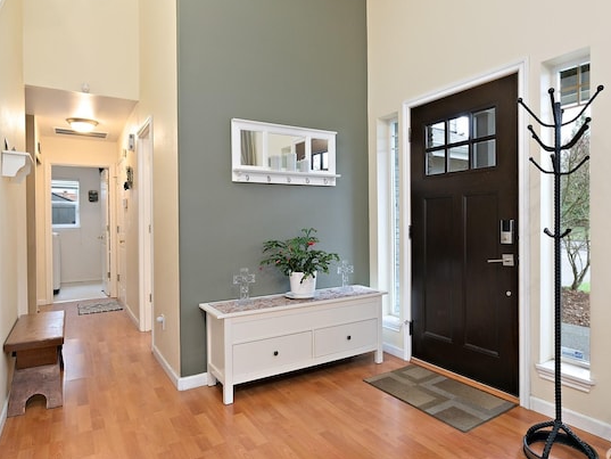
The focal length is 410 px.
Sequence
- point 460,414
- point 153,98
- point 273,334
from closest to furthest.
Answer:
point 460,414 < point 273,334 < point 153,98

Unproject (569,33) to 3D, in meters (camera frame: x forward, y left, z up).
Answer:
(2.34, -1.56, 1.15)

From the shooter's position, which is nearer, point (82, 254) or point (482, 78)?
point (482, 78)

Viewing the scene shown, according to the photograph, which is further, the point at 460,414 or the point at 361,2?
the point at 361,2

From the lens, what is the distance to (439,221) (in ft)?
10.5

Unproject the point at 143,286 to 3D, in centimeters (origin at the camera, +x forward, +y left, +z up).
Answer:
(460, 177, -63)

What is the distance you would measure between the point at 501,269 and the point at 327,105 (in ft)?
6.82

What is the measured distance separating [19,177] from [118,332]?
227 cm

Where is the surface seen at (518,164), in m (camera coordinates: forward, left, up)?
(2.60, -1.39, 0.42)

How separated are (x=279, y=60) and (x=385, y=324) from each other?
252 centimetres

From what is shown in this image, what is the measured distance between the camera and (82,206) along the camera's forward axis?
8.34 meters

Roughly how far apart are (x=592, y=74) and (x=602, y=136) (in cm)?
36

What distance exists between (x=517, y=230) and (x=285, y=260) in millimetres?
1729

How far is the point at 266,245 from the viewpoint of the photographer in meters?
3.37

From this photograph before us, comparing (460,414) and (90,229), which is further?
(90,229)

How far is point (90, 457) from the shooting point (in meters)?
2.20

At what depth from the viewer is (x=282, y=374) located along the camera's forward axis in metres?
3.22

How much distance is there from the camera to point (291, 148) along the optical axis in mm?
3519

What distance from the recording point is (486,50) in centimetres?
282

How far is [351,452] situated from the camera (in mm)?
2148

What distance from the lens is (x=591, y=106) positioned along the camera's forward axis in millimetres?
2259

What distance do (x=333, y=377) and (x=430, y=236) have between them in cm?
137

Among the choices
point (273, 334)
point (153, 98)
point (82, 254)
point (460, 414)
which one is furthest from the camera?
point (82, 254)
